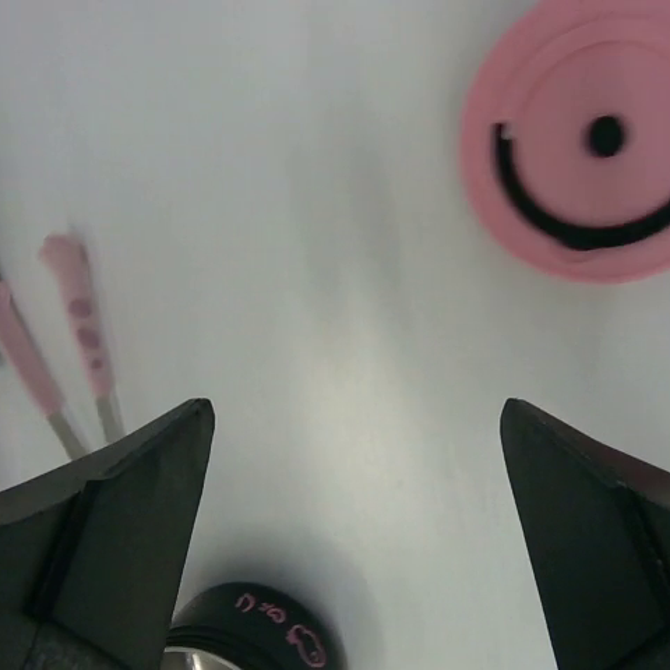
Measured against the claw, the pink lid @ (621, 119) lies right.
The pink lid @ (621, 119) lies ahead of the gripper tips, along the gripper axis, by 12.9 cm.
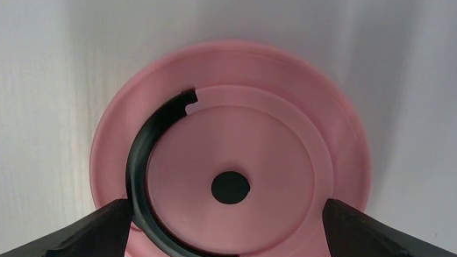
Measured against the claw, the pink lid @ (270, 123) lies right.
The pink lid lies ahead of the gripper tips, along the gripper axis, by 2.3 cm.
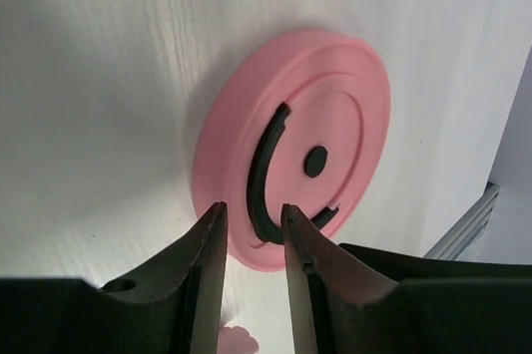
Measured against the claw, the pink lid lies right.
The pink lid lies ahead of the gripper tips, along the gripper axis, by 4.3 cm.
